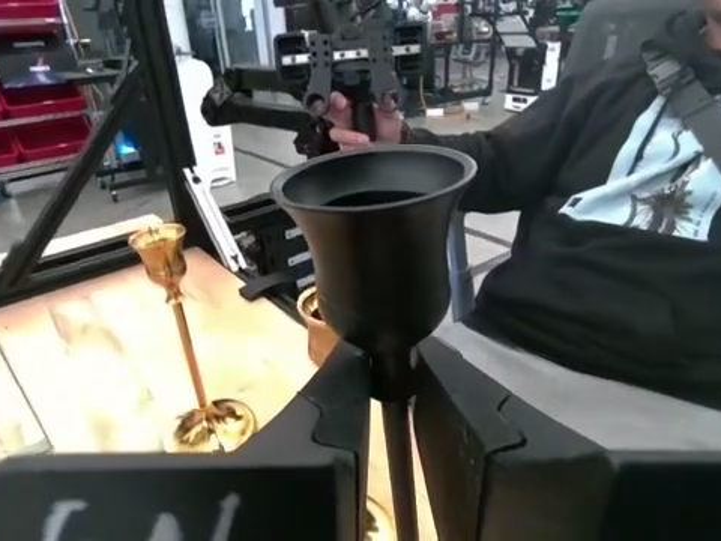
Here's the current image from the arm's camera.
**Nearer to camera: the point at (687, 349), or the point at (346, 389)?**
The point at (346, 389)

**Q: distance between the point at (523, 352) and the point at (687, 137)?**
~13.5 inches

**how far apart the point at (488, 350) and the point at (24, 220)**
~138.2 inches

**What distance is the point at (287, 320) from the camera at?**
~19.1 inches

**Which has the larger depth value, the point at (24, 220) or the point at (488, 350)?**
The point at (24, 220)

**Compute the depth of the point at (523, 352) in camera coordinates.**
~26.6 inches

**Length of the straight line joining the point at (346, 389) and the point at (687, 349)?**
~25.3 inches

**I want to know how far the point at (687, 137) is from the camera.**
~24.4 inches

